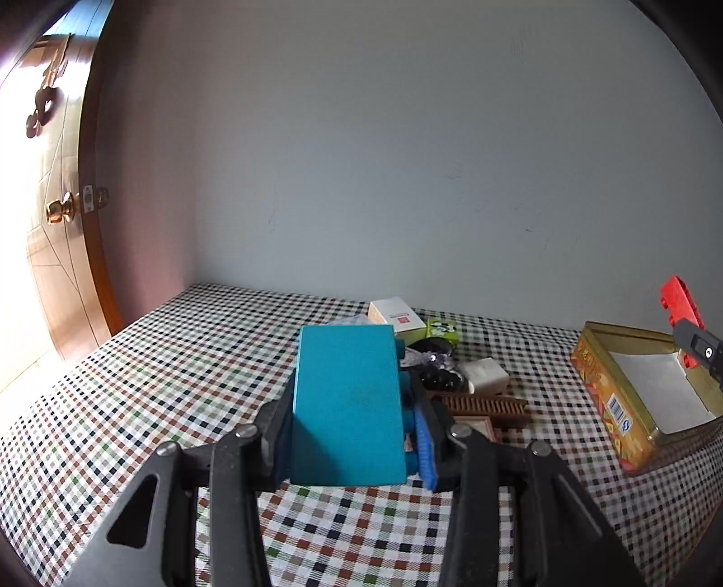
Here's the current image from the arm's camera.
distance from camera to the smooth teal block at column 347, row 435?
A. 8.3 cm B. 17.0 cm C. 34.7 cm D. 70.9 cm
A
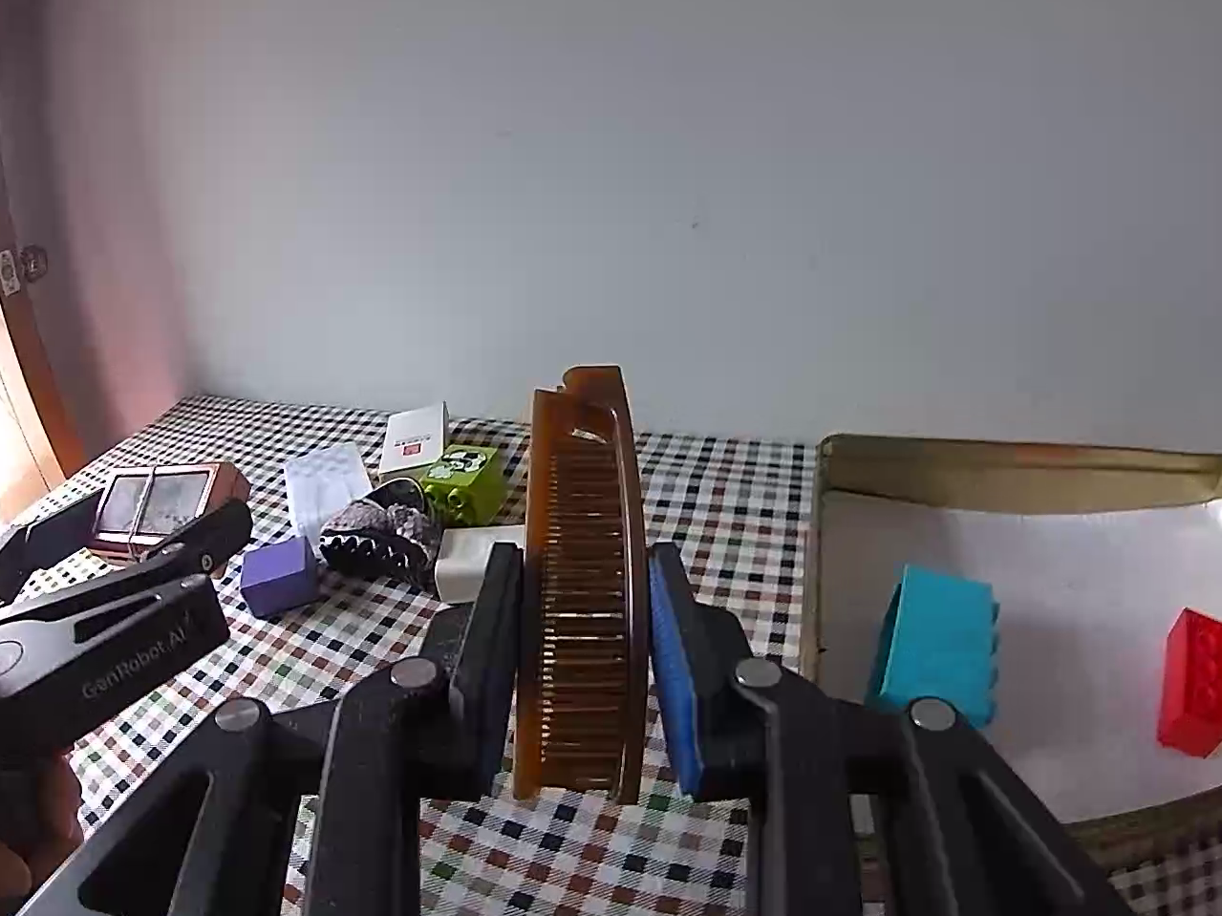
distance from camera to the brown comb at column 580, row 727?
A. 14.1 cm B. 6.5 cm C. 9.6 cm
C
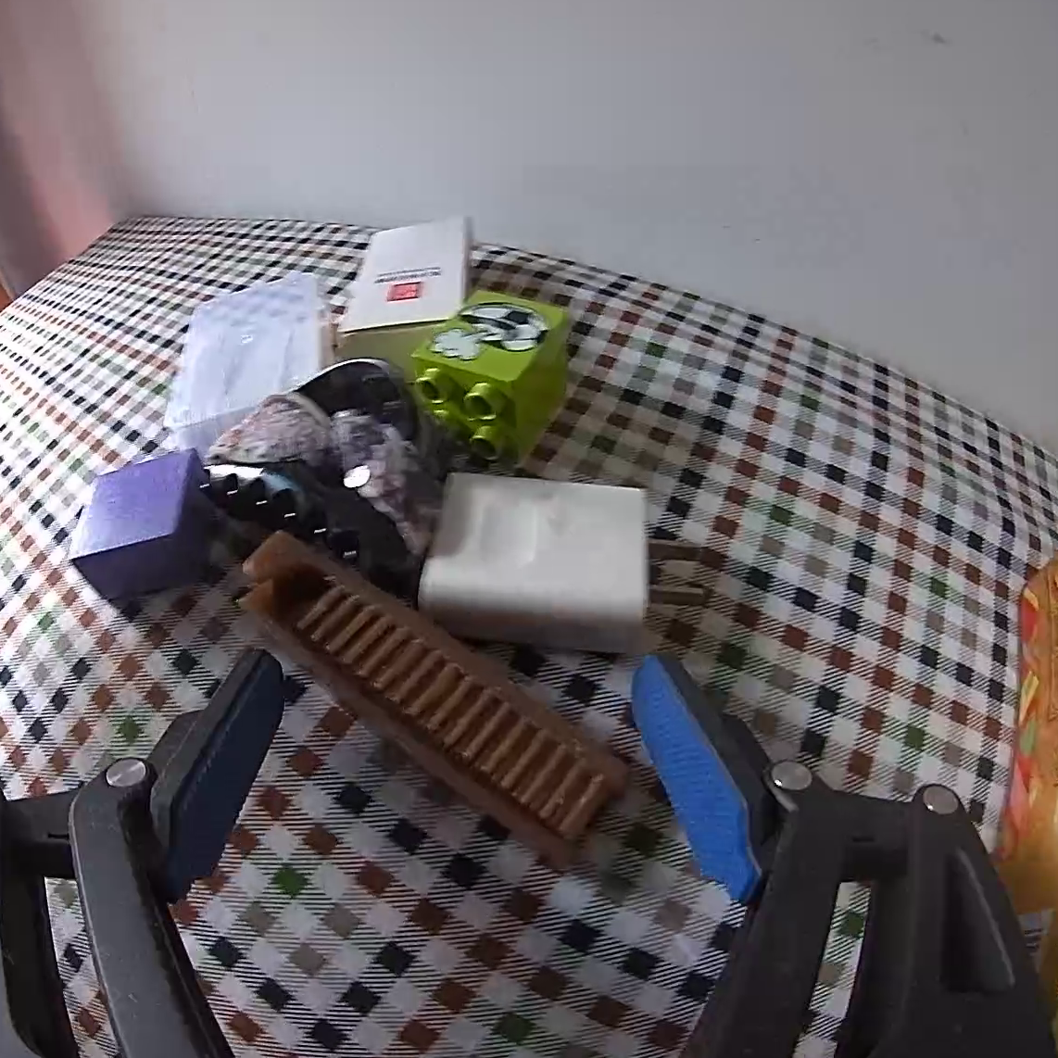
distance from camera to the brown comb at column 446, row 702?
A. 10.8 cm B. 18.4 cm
A
